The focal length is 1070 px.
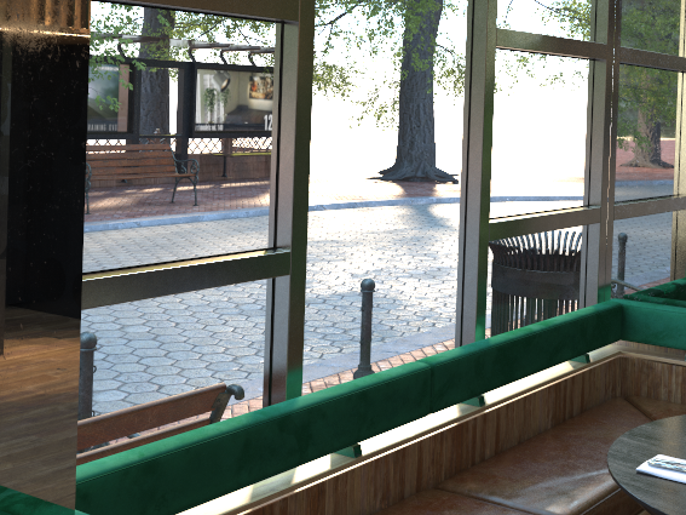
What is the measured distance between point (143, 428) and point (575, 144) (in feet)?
7.62

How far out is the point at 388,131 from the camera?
3.42m

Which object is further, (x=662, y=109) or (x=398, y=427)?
(x=662, y=109)

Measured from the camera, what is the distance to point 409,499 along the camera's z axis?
130 inches

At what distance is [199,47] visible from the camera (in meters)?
2.77

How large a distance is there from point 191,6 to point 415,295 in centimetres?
137

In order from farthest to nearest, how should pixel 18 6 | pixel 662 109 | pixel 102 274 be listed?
1. pixel 662 109
2. pixel 102 274
3. pixel 18 6

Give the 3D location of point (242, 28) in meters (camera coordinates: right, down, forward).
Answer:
(-0.27, -0.61, 2.88)

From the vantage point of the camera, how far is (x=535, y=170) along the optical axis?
4165mm

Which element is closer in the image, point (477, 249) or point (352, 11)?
point (352, 11)

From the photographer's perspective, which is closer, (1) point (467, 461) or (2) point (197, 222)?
(2) point (197, 222)

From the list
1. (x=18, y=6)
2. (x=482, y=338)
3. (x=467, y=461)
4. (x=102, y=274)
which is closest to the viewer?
(x=18, y=6)

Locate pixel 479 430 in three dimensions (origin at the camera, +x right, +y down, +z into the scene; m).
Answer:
(0.46, 0.58, 3.66)

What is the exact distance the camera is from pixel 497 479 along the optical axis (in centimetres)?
347

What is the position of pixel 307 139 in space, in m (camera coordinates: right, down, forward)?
(-0.10, -0.33, 3.04)

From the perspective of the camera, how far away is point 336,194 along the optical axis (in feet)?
10.7

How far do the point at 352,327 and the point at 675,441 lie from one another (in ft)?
3.39

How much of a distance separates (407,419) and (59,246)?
1.56 meters

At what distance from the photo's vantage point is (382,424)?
3222 millimetres

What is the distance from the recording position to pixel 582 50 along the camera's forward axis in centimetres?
425

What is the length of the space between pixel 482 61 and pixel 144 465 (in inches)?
73.3

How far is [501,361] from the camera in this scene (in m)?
3.71

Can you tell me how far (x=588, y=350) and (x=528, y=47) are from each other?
1224 mm
